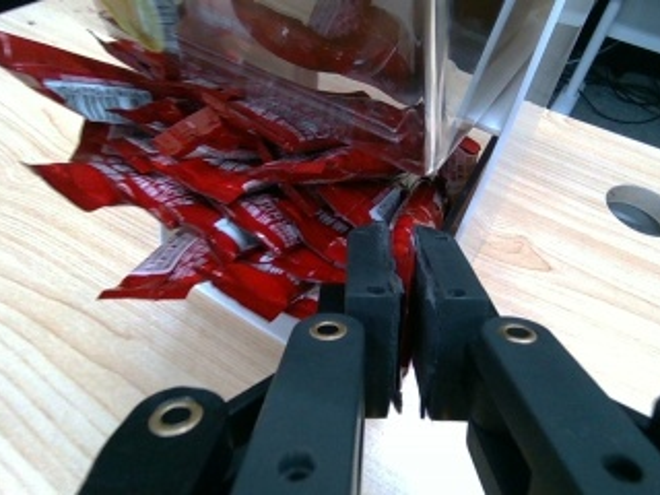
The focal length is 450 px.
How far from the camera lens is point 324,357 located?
0.219 feet

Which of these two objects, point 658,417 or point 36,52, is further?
point 36,52

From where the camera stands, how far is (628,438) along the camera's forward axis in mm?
49

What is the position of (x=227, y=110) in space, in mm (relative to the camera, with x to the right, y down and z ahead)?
(-25, -34, 113)

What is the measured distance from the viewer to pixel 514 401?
0.059 meters

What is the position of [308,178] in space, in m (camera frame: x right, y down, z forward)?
(-0.006, -0.018, 0.120)

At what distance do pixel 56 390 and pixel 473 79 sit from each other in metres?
0.205

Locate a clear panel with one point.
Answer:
[337, 62]

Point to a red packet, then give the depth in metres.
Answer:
(403,223), 0.113 metres

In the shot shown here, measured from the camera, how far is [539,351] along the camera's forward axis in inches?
2.59

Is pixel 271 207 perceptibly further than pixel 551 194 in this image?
No

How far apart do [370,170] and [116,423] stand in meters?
0.154

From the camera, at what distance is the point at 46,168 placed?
14.5cm

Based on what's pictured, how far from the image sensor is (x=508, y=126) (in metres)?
0.117

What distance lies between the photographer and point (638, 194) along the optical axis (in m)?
0.306

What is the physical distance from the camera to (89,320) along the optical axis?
0.726ft

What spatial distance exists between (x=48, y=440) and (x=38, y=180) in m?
0.165

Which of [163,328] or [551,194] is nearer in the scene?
[163,328]

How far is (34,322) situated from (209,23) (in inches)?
7.07
